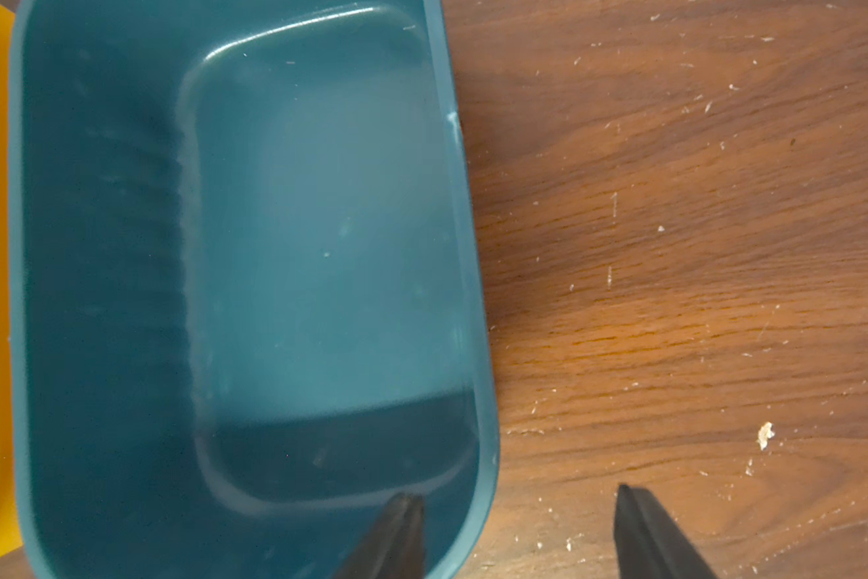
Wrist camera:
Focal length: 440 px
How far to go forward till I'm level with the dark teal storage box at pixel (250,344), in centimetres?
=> 10.8
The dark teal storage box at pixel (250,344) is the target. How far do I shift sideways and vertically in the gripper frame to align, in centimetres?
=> left 11.9 / down 3.6
